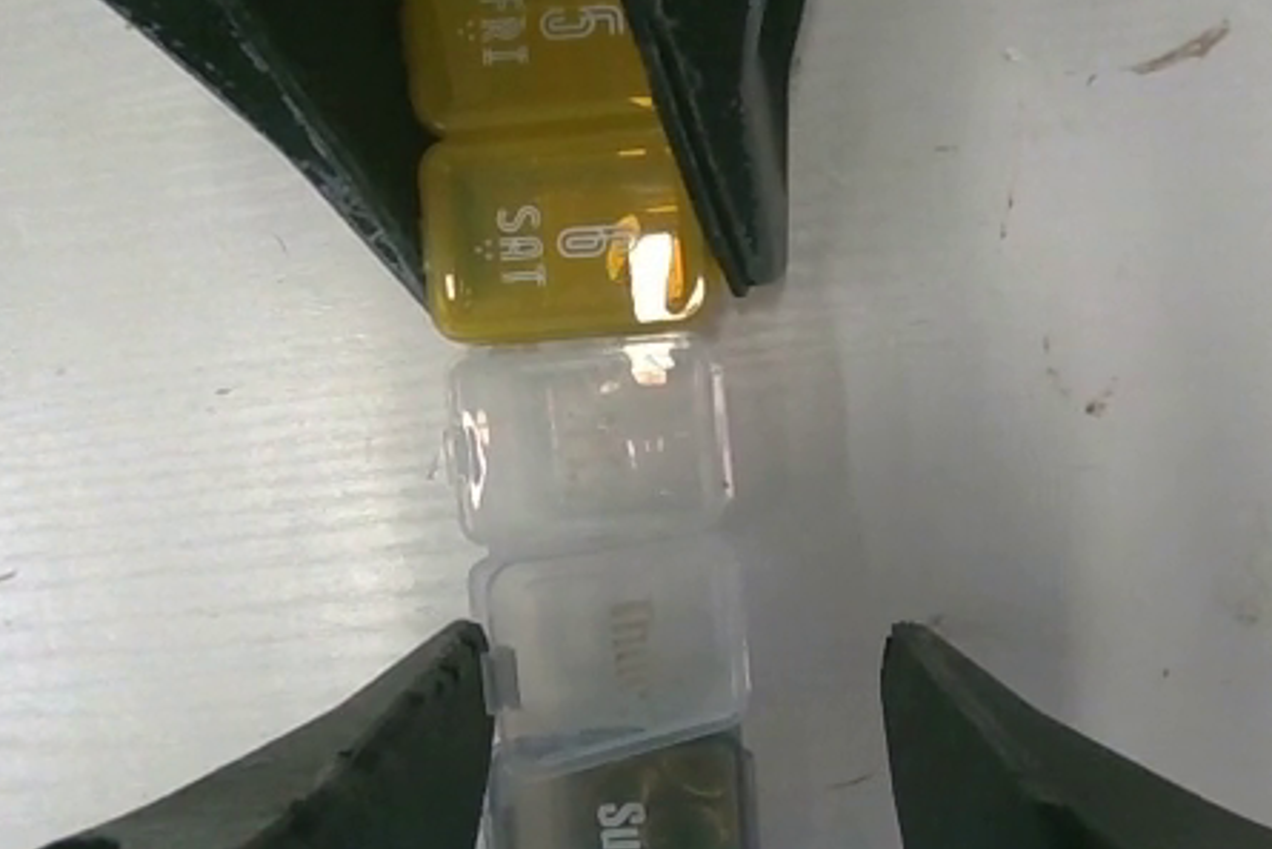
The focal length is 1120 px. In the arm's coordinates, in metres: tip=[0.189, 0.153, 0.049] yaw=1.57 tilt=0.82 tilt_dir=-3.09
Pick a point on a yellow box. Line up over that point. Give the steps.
Yellow box: at (515, 30)
Where the gripper would land: (698, 628)
Gap right in the image ≈ -0.024 m
Gap up in the image ≈ 0.085 m
Image right, in the arm's axes = (cos(yaw), sin(yaw)) = (cos(1.57), sin(1.57)) = (0.001, 1.000)
Image up, in the arm's axes = (-sin(yaw), cos(yaw)) = (-1.000, 0.001)
Move = gap right · image right + gap up · image up = -0.024 · (0.001, 1.000) + 0.085 · (-1.000, 0.001) = (-0.085, -0.024) m
New position = tip + move = (0.189, 0.153) + (-0.085, -0.024) = (0.104, 0.129) m
Length of the move = √((-0.085)² + (-0.024)²) = 0.088 m
Lined up before moving (within 0.02 m)? 0.088 ≥ 0.02, so no
